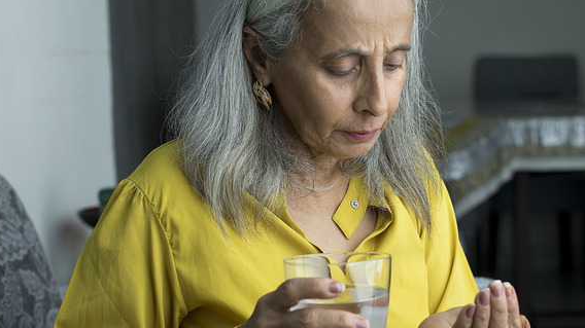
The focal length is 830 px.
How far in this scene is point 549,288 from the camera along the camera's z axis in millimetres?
4367

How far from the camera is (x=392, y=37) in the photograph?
3.48ft

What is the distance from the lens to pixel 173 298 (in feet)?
3.60

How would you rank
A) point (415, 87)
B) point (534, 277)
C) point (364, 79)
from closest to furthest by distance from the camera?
point (364, 79) < point (415, 87) < point (534, 277)

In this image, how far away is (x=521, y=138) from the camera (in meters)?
3.19

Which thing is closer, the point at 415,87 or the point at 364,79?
the point at 364,79

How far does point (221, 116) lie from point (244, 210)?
14 cm

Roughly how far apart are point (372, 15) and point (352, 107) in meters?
0.12

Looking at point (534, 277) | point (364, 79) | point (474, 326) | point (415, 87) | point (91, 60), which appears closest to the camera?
point (474, 326)

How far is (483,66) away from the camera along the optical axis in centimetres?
498

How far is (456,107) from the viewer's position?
402cm

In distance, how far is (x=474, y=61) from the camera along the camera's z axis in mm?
5073

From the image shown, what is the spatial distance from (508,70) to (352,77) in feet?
13.4

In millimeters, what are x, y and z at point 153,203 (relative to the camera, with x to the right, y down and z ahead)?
(-185, 52, 1109)

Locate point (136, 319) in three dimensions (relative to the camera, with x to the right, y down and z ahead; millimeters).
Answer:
(-200, 200, 1066)

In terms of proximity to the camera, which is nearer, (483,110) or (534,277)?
(483,110)

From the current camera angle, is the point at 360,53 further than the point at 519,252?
No

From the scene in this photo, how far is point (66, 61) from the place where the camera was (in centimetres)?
237

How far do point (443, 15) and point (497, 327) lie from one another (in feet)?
14.2

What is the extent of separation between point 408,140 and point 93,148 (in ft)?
5.26

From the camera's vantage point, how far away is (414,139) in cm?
133

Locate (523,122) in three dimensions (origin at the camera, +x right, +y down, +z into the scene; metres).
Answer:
(0.90, -0.16, 3.19)

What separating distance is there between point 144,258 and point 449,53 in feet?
13.9
